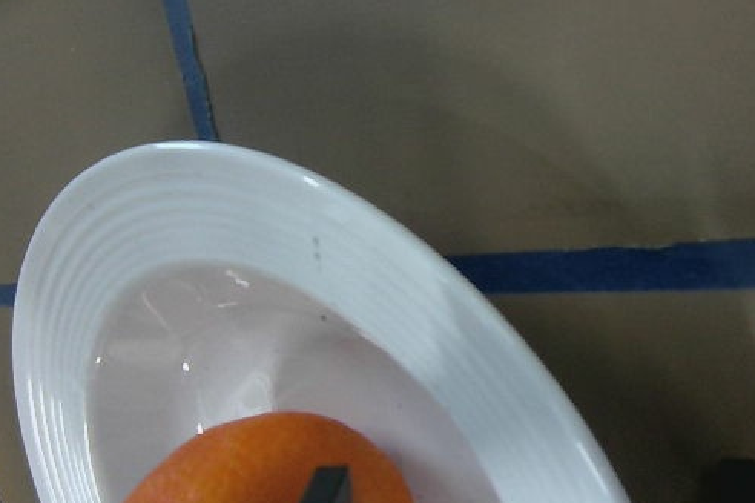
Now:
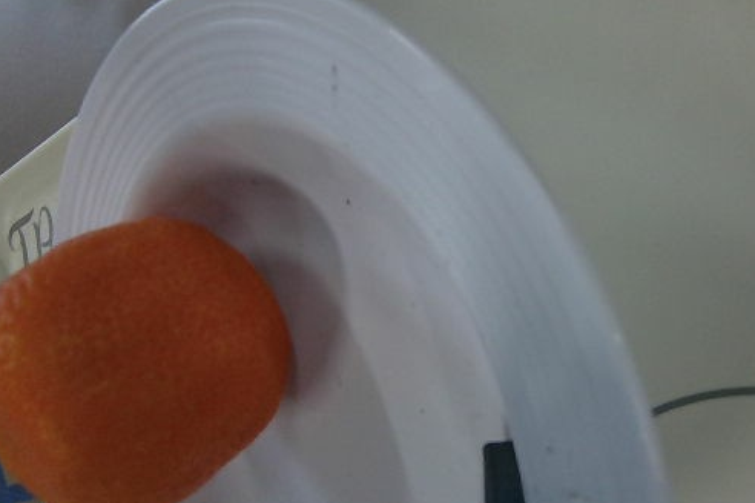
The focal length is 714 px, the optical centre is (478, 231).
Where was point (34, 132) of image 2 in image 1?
out of view
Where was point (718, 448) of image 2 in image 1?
out of view
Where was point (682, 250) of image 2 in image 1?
out of view
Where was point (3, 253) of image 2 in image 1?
out of view
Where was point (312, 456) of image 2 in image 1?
out of view
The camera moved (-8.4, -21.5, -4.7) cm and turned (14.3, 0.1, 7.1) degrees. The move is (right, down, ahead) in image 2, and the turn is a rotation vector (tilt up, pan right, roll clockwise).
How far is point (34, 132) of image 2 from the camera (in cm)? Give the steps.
Match in image 1: out of view, so can't triangulate
Depth ≈ 35.0 cm
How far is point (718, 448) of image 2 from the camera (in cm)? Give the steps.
Match in image 1: out of view, so can't triangulate
Depth ≈ 19.0 cm
